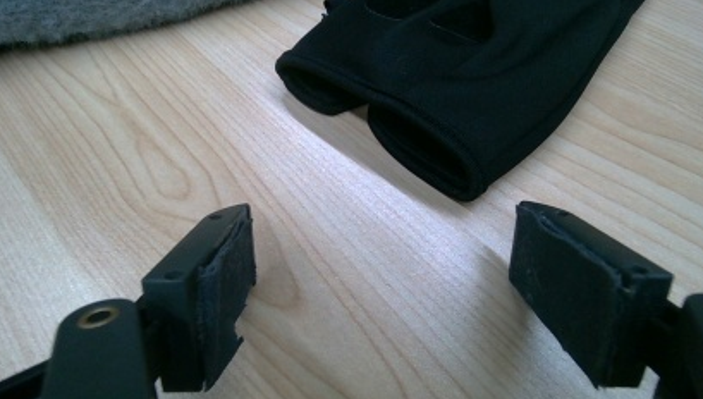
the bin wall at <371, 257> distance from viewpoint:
can't see any bin wall
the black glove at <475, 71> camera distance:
120 millimeters
